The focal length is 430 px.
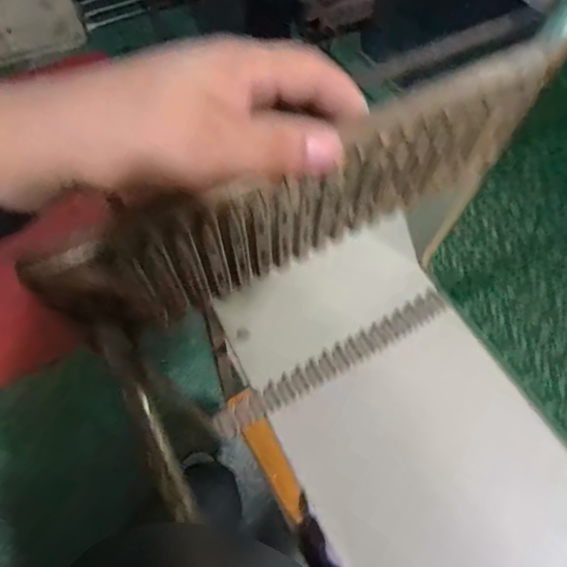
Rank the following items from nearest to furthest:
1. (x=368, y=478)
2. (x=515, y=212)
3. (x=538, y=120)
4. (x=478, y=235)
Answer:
(x=538, y=120) < (x=515, y=212) < (x=478, y=235) < (x=368, y=478)

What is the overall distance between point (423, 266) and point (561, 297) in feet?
0.453

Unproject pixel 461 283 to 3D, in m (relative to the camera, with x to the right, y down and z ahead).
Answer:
(0.160, 0.000, 0.386)

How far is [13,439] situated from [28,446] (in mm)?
41

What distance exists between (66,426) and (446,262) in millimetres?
1094

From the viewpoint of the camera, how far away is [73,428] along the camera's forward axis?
1.127 meters

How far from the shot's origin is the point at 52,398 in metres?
1.122

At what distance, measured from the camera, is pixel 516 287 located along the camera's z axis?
33.3 centimetres

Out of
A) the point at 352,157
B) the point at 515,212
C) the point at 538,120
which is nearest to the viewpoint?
the point at 352,157

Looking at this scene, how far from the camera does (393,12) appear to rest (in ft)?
4.998

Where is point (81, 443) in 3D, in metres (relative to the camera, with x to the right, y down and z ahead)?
(-0.533, 0.422, 1.130)

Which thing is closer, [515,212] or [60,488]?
[515,212]

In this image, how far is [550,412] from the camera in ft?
1.148

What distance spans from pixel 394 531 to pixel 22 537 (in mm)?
1002

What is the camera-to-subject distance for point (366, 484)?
47.1 centimetres

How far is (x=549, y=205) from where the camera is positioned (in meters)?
0.279

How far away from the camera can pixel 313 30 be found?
1.661m

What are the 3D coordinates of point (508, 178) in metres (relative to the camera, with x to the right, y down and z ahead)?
(0.156, -0.072, 0.298)

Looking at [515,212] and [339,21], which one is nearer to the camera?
[515,212]

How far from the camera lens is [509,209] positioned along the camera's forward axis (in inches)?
12.15

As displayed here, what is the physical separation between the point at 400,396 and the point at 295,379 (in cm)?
17.9

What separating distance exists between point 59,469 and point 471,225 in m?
1.170

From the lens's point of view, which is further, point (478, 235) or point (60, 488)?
point (60, 488)
